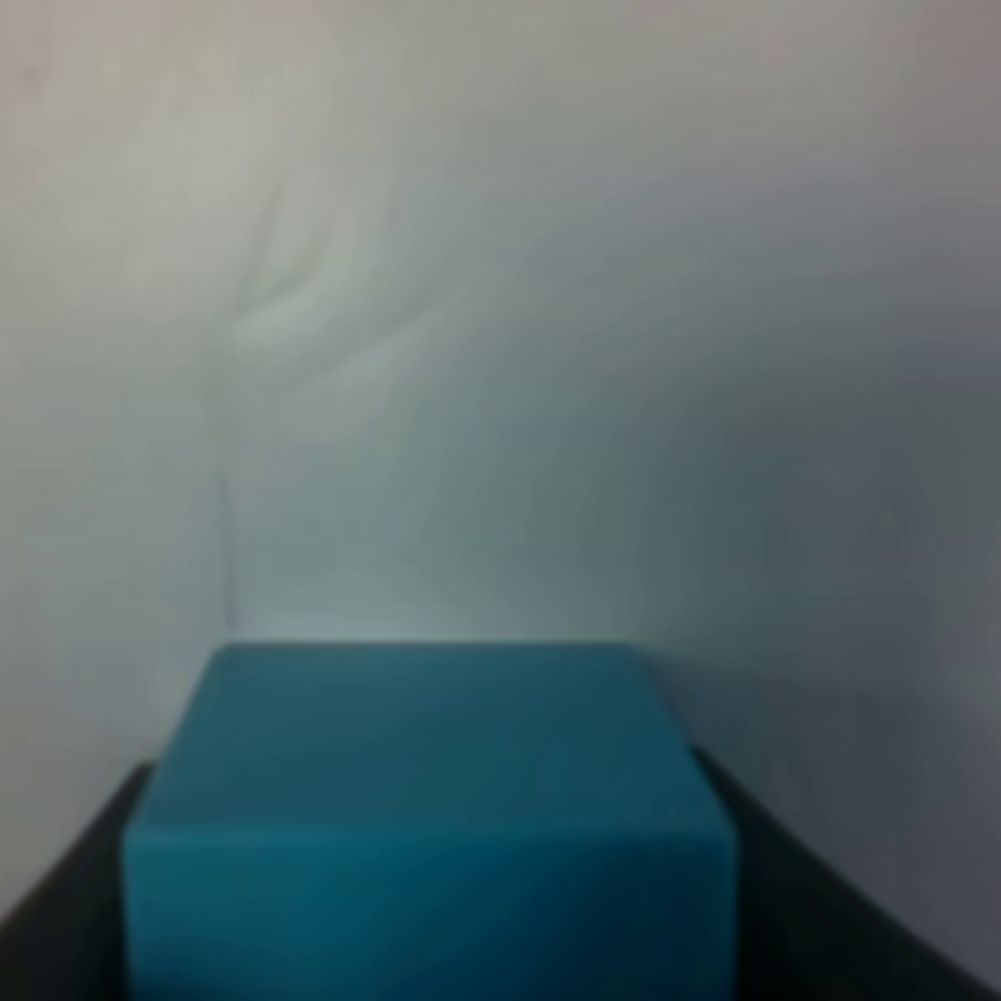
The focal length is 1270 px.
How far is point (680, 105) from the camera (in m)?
0.106
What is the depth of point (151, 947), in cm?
9.6
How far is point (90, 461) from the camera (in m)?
0.114
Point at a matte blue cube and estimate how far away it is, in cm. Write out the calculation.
Position in the image: (368, 822)
Endpoints: (132, 823), (726, 823)
Apparent size = 726 − 132 = 594 px
Actual size ≈ 4.4 cm
Distance = focal length × actual size ÷ apparent size = 1270 × 4.4 ÷ 594 = 9.4 cm
